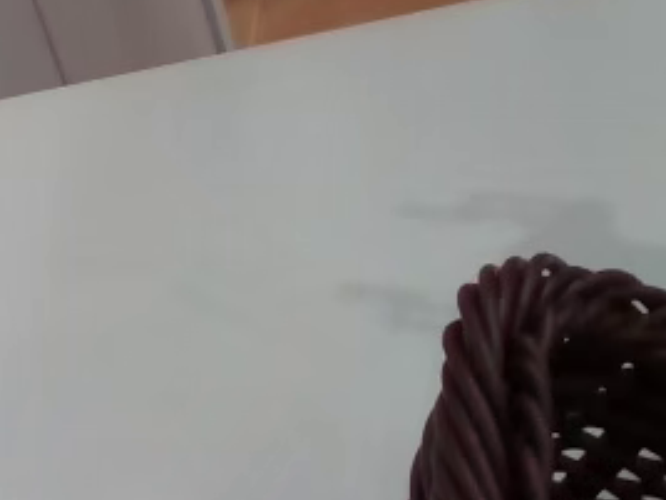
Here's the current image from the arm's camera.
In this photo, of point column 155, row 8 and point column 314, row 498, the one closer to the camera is point column 314, row 498.
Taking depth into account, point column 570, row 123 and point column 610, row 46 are 6.2 cm apart.
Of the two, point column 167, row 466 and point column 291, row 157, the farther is point column 291, row 157.
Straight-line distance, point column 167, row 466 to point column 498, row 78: 27.2 cm.
